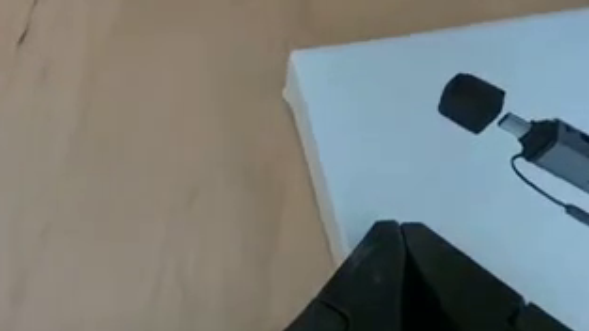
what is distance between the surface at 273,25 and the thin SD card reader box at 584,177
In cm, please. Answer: Approx. 8.1 centimetres
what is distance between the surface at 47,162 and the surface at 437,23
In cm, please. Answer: Approx. 10.1 centimetres
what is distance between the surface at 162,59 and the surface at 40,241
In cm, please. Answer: Approx. 5.0 centimetres
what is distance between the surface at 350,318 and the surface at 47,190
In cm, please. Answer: Approx. 8.4 centimetres
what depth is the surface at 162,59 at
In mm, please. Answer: Approx. 146 millimetres
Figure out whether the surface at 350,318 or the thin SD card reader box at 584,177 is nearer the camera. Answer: The surface at 350,318
